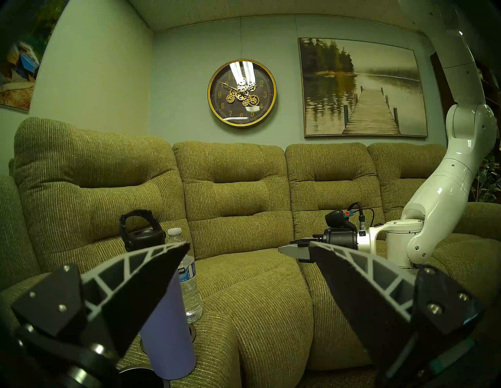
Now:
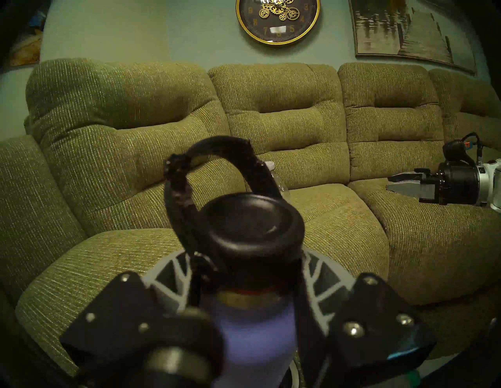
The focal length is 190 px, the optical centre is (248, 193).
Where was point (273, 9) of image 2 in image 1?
[238, 96]
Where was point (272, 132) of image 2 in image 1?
[222, 200]
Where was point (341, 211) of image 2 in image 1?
[270, 273]
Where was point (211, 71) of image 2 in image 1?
[175, 145]
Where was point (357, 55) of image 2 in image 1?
[305, 136]
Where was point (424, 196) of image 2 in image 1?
[301, 257]
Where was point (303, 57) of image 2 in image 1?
[260, 137]
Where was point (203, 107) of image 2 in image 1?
[161, 175]
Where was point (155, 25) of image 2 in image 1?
[138, 95]
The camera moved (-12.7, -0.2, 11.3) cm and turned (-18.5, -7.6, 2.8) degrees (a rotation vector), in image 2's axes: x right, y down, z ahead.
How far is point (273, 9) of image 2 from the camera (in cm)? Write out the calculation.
Match in image 1: (238, 96)
Lens distortion: too large to triangulate
Depth by eye ≈ 114.1 cm
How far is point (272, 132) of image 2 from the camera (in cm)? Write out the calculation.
Match in image 1: (222, 200)
Lens distortion: small
Corrected for the turn = (222, 200) rotated by (18.5, 7.6, -2.8) degrees = (246, 138)
Parallax in x = 246 - 272 = -26 px
Pixels from centre = 246 - 248 = -2 px
Depth = (focal length * move right - pixels from centre * move ahead) / parallax = (190 * (-12.7) - (-2) * 11.3) / (-26) = (-2413 - (-22.6)) / (-26) = -2390.4 / (-26) = 91.9 cm
